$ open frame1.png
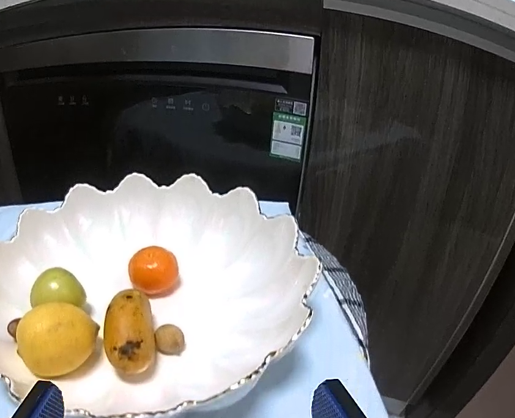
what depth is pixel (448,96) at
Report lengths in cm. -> Approximately 42.1 cm.
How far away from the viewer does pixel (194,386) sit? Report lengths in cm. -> Approximately 24.1 cm.
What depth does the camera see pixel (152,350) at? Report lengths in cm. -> Approximately 24.0 cm.
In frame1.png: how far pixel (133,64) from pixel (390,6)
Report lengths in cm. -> Approximately 36.4 cm.
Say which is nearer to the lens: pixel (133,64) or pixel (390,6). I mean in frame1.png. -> Pixel (390,6).
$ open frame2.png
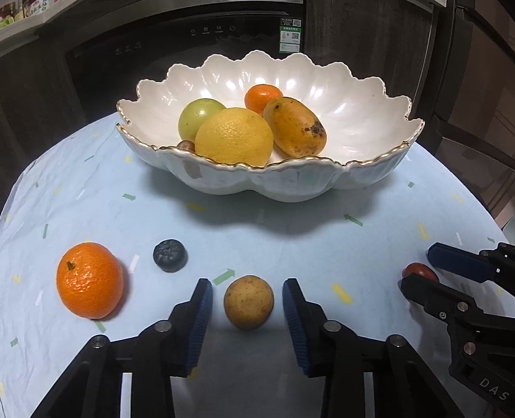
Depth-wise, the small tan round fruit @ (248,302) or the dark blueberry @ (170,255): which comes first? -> The small tan round fruit.
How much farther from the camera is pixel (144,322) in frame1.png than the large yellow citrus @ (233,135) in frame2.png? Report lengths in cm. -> 10.7 cm.
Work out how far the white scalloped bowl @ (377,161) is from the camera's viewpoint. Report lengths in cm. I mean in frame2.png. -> Approximately 10.7 cm.
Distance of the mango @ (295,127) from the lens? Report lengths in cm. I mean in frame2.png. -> Approximately 16.1 cm.
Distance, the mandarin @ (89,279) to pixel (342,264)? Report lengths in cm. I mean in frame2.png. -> Approximately 15.1 cm.
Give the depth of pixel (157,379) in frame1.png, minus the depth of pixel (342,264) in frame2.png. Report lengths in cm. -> 11.2 cm.
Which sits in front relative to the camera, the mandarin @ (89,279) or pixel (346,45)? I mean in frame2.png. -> The mandarin @ (89,279).
